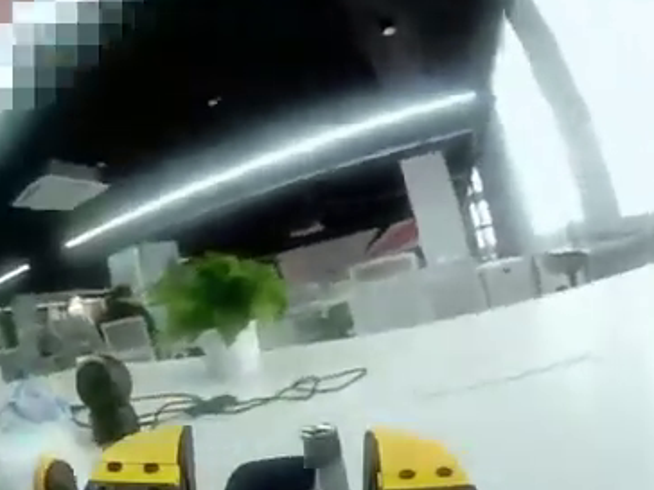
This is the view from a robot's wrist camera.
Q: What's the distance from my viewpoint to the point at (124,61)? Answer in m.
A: 2.312 m
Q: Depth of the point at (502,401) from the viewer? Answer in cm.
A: 39.2 cm
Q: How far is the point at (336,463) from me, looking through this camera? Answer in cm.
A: 24.2 cm
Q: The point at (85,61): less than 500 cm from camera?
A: Yep
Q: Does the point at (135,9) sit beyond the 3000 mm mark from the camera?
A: Nope
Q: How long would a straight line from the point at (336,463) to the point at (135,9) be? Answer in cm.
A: 264.8 cm
